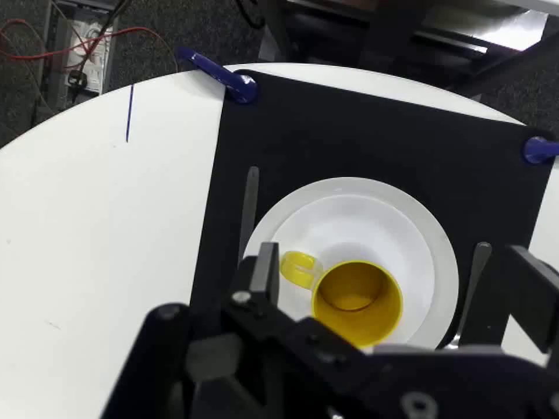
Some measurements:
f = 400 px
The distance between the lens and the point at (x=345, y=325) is 40.2 centimetres.
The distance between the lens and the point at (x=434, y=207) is 44.1 centimetres.
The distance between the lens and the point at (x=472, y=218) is 43.7 centimetres.
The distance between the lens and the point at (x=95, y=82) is 124.9 centimetres.
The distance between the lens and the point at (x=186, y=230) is 48.1 centimetres.
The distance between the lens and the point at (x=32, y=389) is 53.6 centimetres.
